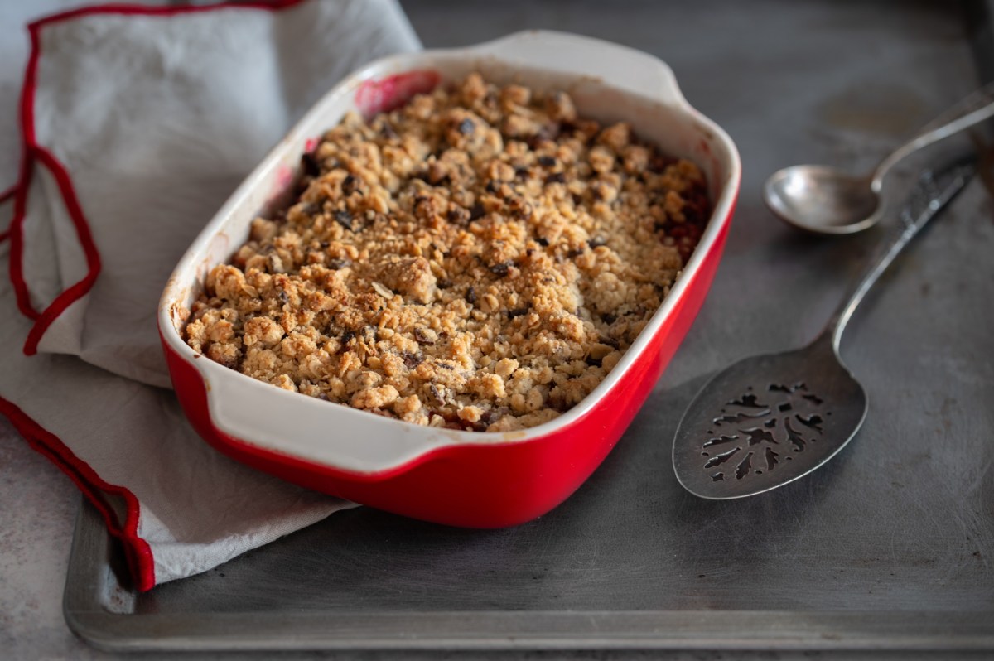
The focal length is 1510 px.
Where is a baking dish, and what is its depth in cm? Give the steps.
Position in the image: (452, 453)
Endpoints: (273, 473), (679, 91)
Apparent size = √((679 - 273)² + (473 - 91)²) = 557 px
Real size ≈ 21.8 cm
Depth = focal length · real size / apparent size = 1510 · 21.8 / 557 = 59.1 cm
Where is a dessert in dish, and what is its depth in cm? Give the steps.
Position in the image: (458, 260)
Endpoints: (184, 332), (705, 197)
Apparent size = √((705 - 184)² + (332 - 197)²) = 538 px
Real size ≈ 22.9 cm
Depth = focal length · real size / apparent size = 1510 · 22.9 / 538 = 64.3 cm
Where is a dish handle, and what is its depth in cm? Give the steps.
Position in the image: (590, 61)
Endpoints: (474, 48), (679, 88)
Apparent size = √((679 - 474)² + (88 - 48)²) = 209 px
Real size ≈ 10.0 cm
Depth = focal length · real size / apparent size = 1510 · 10.0 / 209 = 72.2 cm
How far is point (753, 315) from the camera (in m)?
0.71
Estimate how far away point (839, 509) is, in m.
0.62
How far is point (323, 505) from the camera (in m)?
0.61
